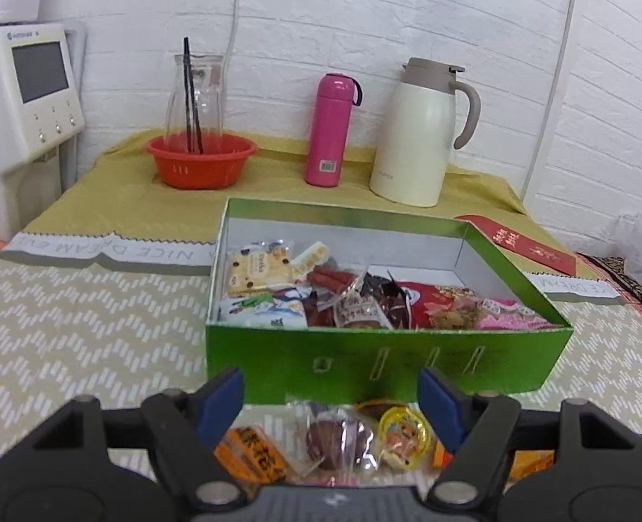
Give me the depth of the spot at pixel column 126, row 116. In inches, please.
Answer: Somewhere near 26.7in.
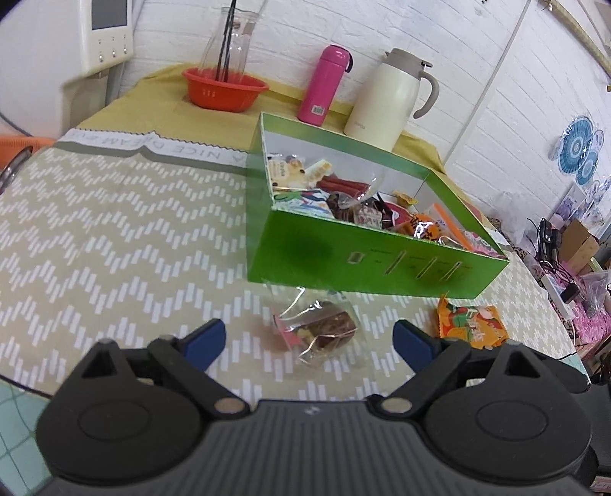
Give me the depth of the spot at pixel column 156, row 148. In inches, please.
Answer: Somewhere near 11.7in.
